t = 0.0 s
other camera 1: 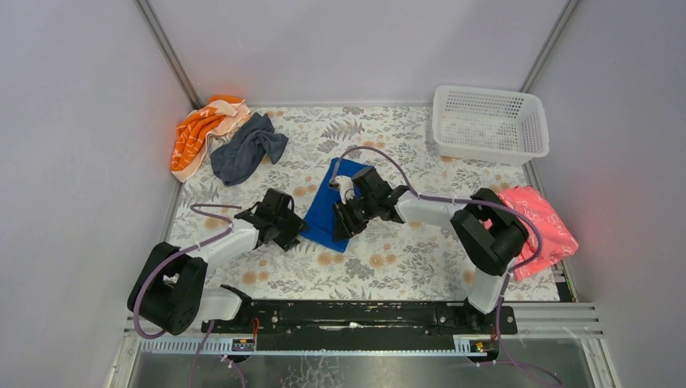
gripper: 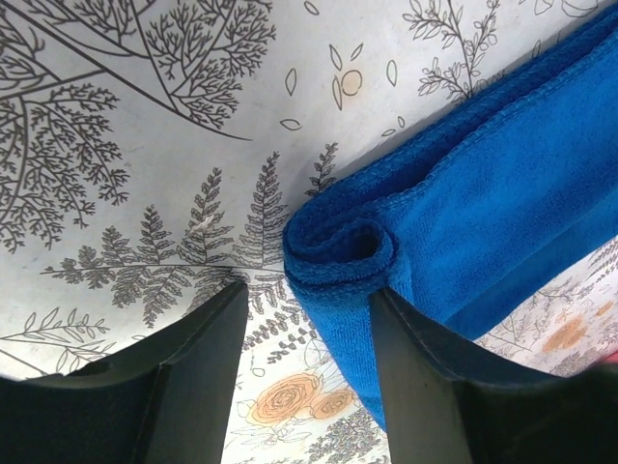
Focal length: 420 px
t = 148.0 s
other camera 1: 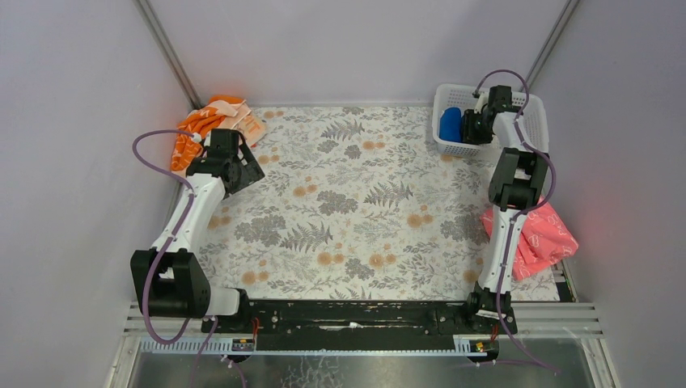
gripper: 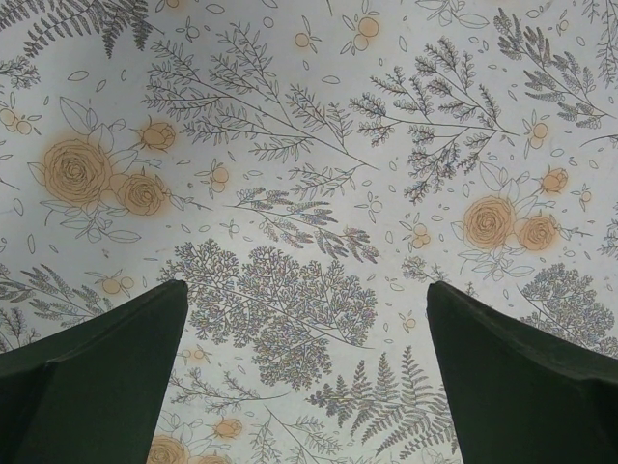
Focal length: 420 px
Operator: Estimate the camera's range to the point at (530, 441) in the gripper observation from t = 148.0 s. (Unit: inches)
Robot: The camera is 3.1 in from the point at (530, 441) in the gripper observation from t = 148.0 s.
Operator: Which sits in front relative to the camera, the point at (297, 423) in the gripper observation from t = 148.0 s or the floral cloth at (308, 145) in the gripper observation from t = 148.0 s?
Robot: The floral cloth at (308, 145) in the gripper observation from t = 148.0 s is the nearer one.
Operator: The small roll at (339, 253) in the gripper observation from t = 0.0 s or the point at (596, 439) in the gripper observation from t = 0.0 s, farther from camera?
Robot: I'd go with the small roll at (339, 253) in the gripper observation from t = 0.0 s.
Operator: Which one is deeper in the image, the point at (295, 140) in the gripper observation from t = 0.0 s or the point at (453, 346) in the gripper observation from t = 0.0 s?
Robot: It's the point at (295, 140) in the gripper observation from t = 0.0 s.
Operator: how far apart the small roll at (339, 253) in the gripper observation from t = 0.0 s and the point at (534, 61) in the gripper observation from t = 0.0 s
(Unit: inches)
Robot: approx 3.8 in
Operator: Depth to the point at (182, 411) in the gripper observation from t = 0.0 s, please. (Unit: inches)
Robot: Looks like 3.1 in.
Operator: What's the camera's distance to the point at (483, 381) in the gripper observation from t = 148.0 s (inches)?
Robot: It's roughly 4.0 in from the lens.
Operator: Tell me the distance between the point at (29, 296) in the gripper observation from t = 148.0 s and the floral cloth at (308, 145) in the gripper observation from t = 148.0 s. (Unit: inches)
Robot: ~8.3 in
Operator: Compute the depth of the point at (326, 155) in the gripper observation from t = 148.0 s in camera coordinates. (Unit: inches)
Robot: 10.8 in from the camera.
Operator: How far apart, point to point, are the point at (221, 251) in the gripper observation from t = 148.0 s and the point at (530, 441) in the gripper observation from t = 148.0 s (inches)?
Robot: 9.0 in or so.
